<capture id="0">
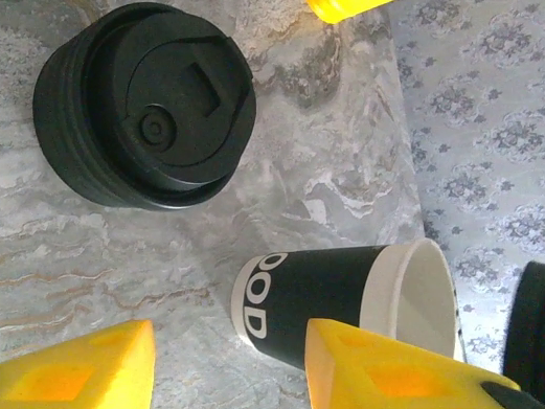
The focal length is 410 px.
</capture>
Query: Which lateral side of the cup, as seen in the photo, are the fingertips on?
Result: Left
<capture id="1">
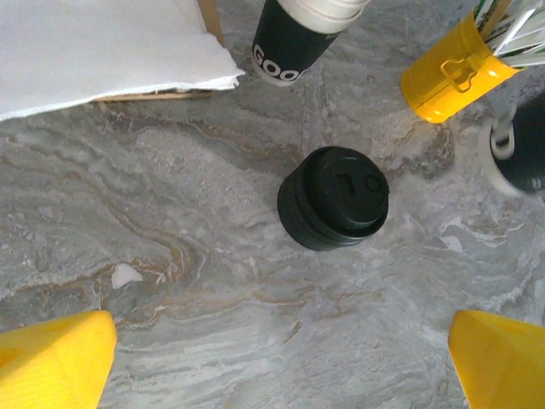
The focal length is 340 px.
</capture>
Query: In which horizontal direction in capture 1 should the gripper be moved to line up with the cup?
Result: Right
